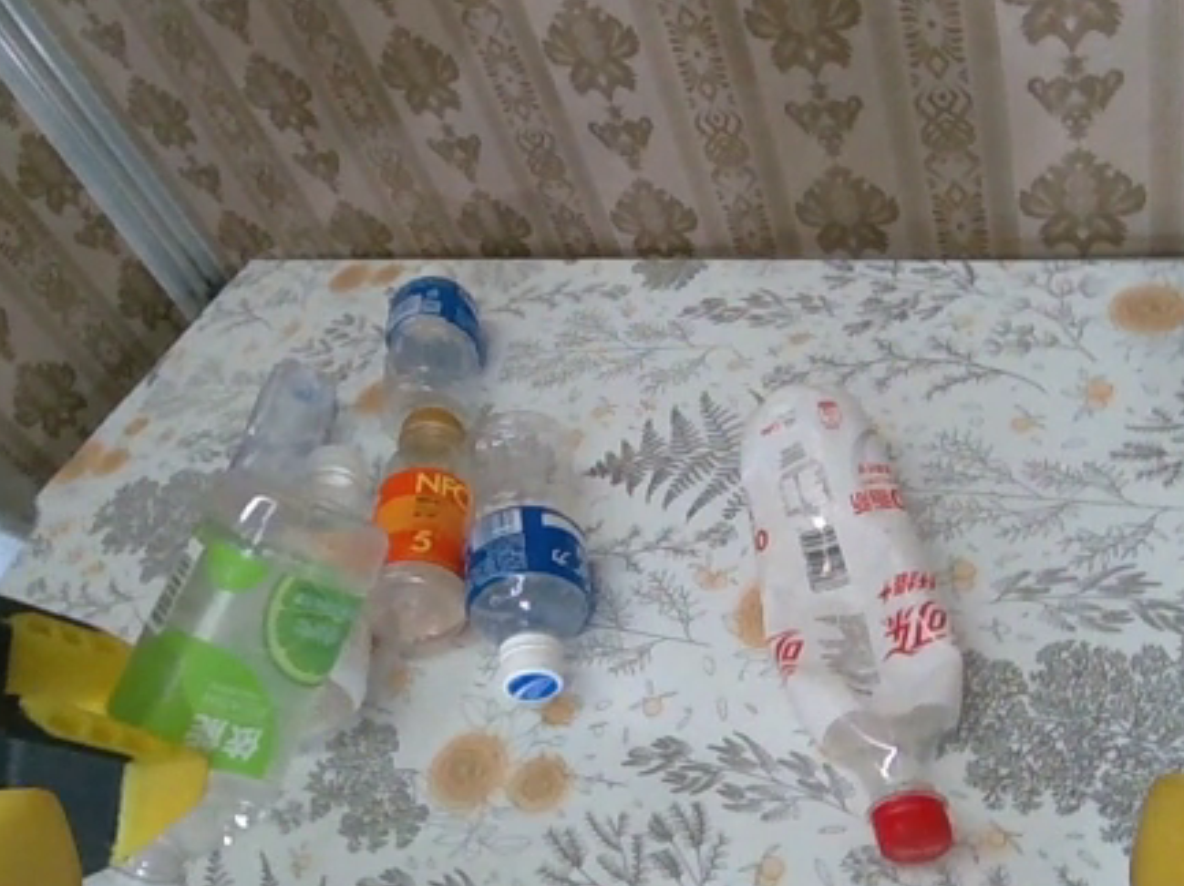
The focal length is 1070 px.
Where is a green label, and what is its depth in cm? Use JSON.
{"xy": [244, 660], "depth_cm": 34.8}
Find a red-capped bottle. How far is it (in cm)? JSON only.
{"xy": [846, 578], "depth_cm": 49.8}
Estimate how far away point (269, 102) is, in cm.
83.5
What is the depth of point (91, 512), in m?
0.80
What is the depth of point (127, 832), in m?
0.32
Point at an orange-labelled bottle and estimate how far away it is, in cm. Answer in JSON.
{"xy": [425, 526], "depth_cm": 57.6}
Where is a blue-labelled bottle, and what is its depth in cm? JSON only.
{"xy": [526, 567], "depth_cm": 52.8}
